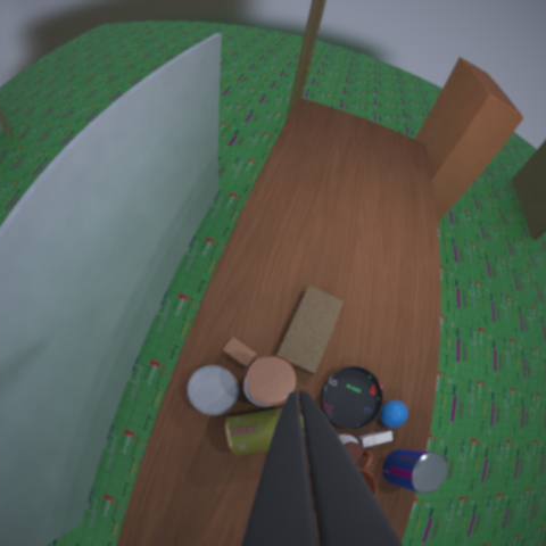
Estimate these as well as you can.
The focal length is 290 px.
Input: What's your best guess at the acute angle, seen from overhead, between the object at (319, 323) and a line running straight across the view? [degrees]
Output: 65
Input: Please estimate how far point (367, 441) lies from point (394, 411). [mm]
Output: 71
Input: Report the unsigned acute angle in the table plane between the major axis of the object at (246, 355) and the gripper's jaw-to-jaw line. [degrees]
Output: 36
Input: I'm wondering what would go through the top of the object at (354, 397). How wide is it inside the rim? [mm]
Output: 115
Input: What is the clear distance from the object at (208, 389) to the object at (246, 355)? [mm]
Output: 26
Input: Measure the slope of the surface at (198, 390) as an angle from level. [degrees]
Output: 0
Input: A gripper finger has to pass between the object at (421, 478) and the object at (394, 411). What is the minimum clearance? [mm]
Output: 49
